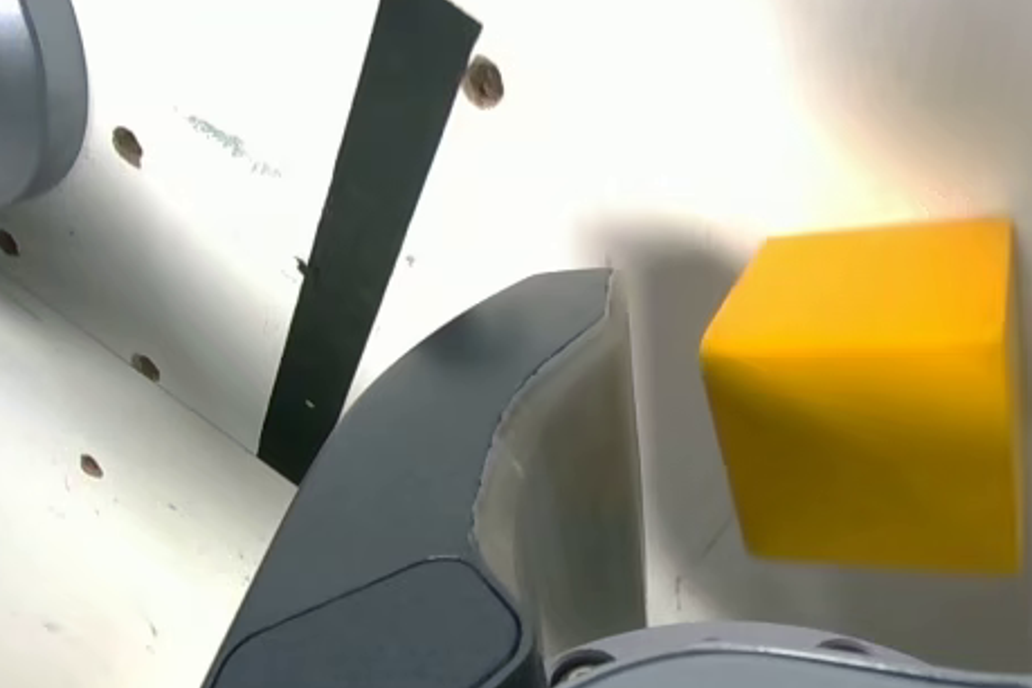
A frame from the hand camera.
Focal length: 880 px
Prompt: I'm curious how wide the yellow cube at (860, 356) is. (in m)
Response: That'd be about 0.040 m.

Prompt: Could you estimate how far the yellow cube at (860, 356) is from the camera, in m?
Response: Its depth is about 0.114 m.

